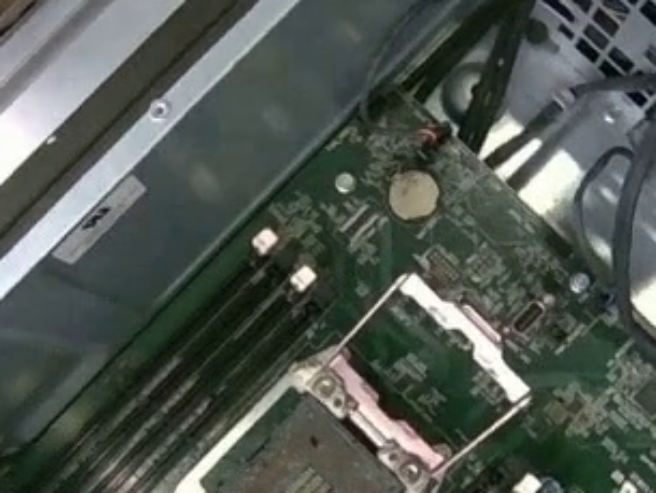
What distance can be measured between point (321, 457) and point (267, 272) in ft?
0.244

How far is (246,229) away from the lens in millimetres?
344

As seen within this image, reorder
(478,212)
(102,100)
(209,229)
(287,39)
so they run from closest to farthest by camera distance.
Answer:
1. (102,100)
2. (287,39)
3. (209,229)
4. (478,212)

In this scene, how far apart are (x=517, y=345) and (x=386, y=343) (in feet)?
0.169

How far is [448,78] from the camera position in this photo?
1.211 ft

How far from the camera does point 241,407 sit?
33.2cm

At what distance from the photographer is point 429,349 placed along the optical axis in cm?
33.3

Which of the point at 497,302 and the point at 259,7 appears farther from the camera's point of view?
the point at 497,302

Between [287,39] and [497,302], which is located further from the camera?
[497,302]

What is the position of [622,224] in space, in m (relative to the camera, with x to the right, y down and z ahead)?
(0.098, -0.007, 0.284)

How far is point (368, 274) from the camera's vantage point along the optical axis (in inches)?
13.38

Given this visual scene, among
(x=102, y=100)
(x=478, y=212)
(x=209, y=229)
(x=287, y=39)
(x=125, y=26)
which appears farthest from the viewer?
(x=125, y=26)

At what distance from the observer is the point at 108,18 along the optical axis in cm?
39.1

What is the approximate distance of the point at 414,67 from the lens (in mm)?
365

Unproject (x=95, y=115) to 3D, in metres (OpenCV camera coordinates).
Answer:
(-0.052, -0.029, 0.198)

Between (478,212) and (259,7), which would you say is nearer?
(259,7)

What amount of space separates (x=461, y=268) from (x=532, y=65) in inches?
3.83

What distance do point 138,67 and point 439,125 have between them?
157 mm

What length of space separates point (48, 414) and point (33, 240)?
161 mm

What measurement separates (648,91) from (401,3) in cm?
11.0

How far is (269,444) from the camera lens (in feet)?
1.070

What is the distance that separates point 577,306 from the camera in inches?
13.16

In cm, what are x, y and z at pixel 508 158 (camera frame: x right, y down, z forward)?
(7.5, -3.6, 36.0)
